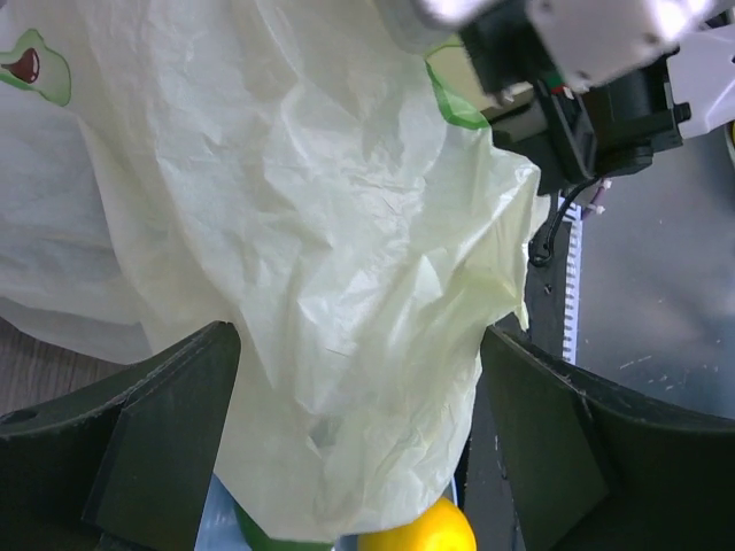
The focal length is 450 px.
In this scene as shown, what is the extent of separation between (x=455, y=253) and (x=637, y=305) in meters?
0.492

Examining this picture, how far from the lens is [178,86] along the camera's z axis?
128mm

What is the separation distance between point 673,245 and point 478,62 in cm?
60.7

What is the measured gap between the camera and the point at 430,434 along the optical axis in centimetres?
14.8

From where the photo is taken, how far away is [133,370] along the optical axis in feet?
0.328

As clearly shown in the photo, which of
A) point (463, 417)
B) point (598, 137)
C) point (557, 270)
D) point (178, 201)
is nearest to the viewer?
point (178, 201)

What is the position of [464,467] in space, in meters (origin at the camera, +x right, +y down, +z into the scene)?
(0.083, 0.164, 0.387)

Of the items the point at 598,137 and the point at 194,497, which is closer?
the point at 194,497

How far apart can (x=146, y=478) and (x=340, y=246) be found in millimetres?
73

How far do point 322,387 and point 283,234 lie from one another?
4.6 centimetres

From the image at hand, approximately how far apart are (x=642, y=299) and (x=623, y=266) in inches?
1.93

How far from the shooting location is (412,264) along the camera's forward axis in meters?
0.130

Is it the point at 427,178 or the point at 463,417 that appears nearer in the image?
the point at 427,178

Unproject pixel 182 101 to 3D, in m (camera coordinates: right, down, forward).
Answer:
(-0.053, -0.051, 0.128)

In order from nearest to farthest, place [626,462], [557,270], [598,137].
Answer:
1. [626,462]
2. [598,137]
3. [557,270]

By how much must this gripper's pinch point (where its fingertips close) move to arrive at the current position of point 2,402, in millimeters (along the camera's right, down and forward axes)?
(-199, 51, 97)

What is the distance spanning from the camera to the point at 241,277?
0.435ft

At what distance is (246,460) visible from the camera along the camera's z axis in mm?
157

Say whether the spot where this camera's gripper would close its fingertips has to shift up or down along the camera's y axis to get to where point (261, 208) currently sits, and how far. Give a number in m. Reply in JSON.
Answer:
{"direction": "up", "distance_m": 0.038}

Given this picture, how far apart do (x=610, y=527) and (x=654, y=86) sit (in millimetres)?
347

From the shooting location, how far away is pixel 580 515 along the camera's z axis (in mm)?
81

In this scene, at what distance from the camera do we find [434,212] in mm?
131

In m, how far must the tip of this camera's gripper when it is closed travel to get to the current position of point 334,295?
0.024

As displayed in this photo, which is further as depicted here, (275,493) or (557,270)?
(557,270)

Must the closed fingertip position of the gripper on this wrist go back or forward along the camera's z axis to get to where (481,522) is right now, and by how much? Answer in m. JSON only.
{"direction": "forward", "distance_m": 0.236}

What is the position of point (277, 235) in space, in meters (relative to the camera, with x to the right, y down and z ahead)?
(-0.026, -0.012, 0.131)

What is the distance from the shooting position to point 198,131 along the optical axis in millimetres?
129
